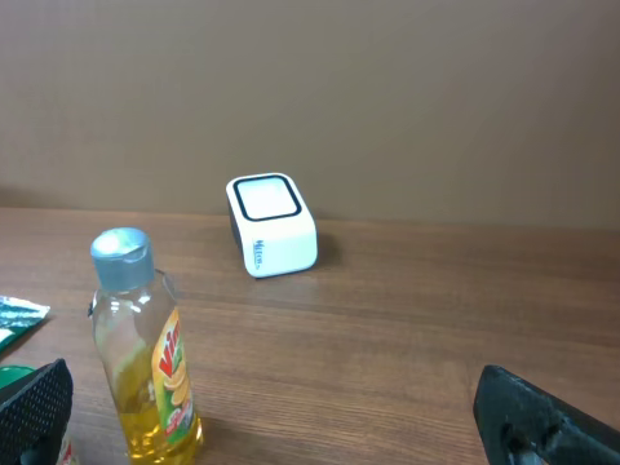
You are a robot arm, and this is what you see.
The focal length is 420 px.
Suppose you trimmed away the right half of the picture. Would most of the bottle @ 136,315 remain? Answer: yes
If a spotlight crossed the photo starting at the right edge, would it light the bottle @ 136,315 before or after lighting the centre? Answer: after
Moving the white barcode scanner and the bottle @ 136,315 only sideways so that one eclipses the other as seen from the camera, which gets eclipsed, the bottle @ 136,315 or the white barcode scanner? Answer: the white barcode scanner
